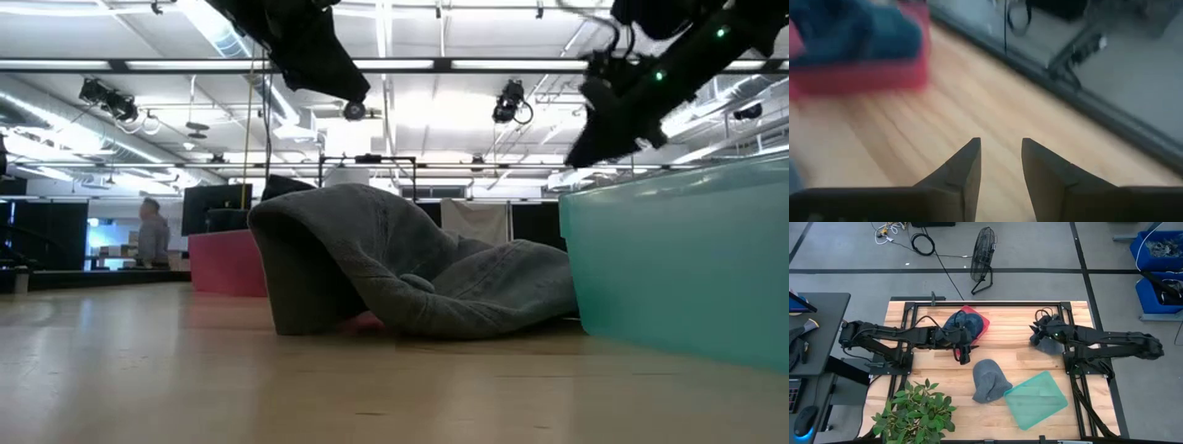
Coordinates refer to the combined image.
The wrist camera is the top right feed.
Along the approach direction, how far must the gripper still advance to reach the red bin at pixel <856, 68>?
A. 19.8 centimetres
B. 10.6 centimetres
A. 19.8 centimetres
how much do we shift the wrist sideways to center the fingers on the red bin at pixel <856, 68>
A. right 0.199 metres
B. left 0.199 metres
B. left 0.199 metres
